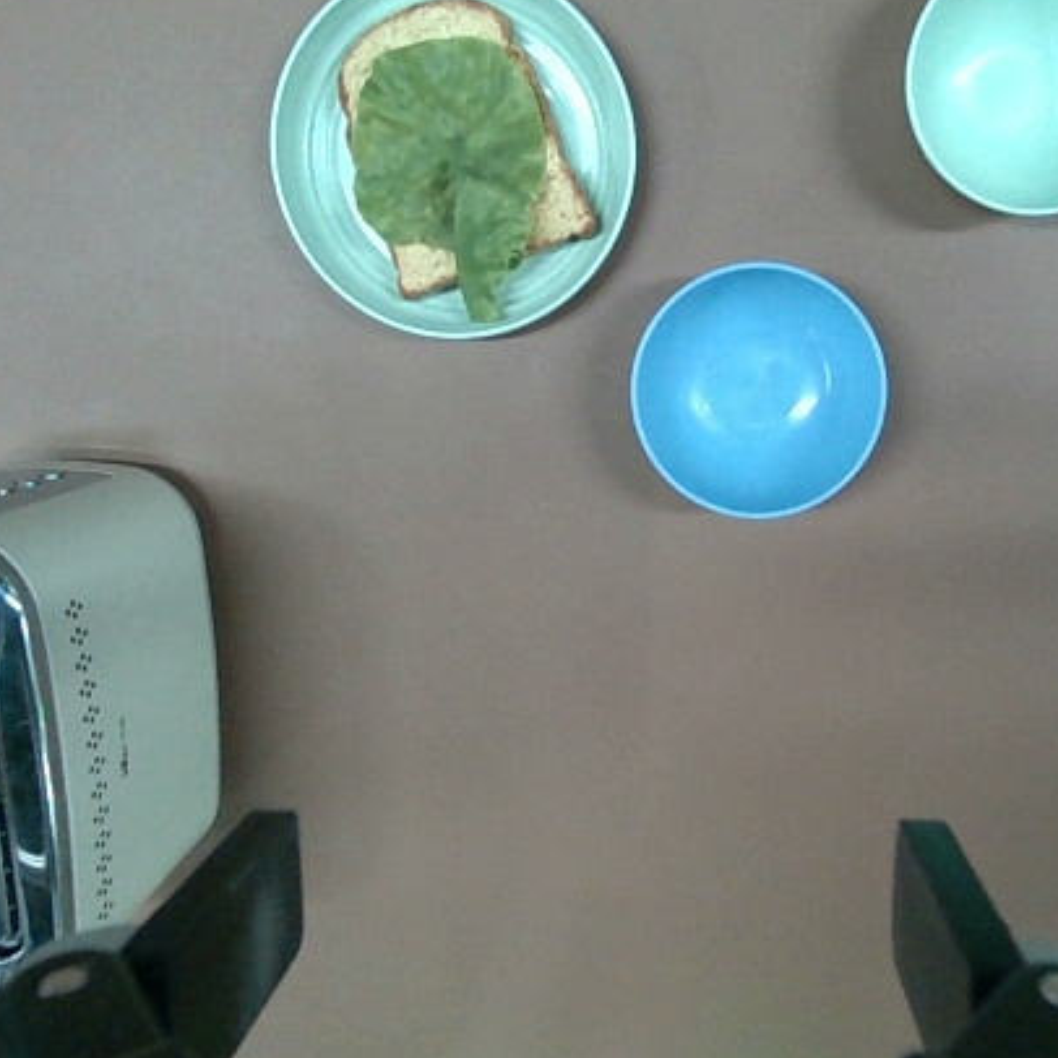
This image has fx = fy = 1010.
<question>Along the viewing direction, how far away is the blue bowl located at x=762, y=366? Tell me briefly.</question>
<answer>Roughly 572 mm from the viewpoint.</answer>
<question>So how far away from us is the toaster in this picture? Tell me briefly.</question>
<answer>440 mm from the camera.</answer>
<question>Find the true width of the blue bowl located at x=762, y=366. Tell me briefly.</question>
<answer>135 mm or so.</answer>
